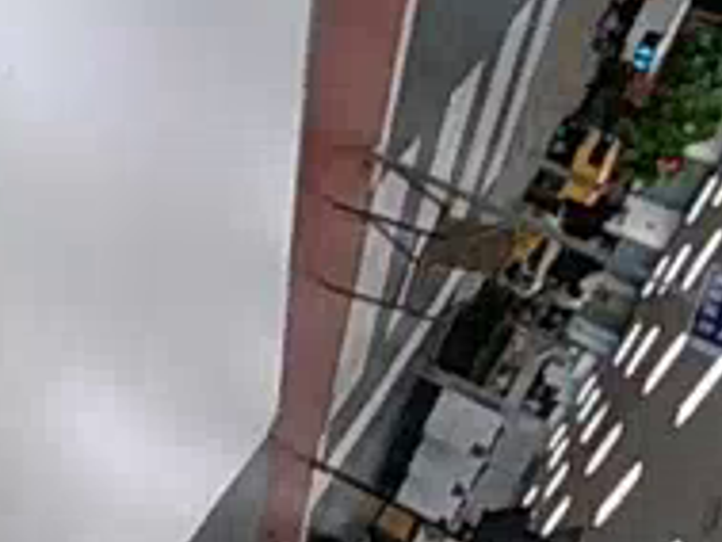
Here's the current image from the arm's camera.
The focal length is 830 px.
The nearer to the camera, of the surface at 391,104 and the surface at 708,448, is the surface at 391,104.
Measured in 3D, the distance from the surface at 307,372 to the surface at 708,448 is 3.66 meters.
The surface at 307,372 is farther from the camera than the surface at 196,124 by 4.02 meters.
The vector from the surface at 59,204 to the surface at 689,204 has a length of 10.14 meters.
